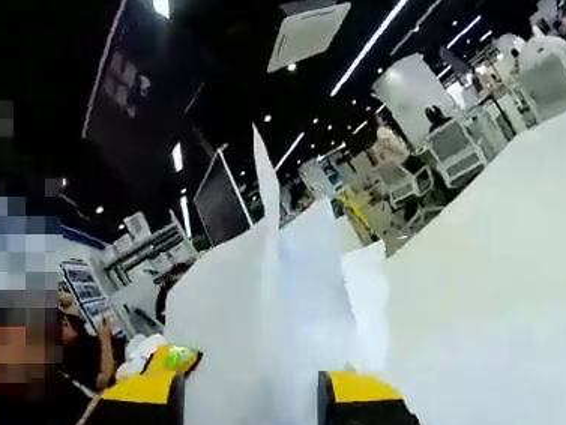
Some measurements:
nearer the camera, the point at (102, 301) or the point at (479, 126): The point at (479, 126)
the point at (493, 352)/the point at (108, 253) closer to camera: The point at (493, 352)
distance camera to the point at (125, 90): 75 cm
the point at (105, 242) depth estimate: 448 cm
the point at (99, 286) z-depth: 380 cm
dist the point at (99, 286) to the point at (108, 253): 75 cm
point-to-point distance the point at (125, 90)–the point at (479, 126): 310 cm
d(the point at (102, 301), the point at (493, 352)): 440 cm
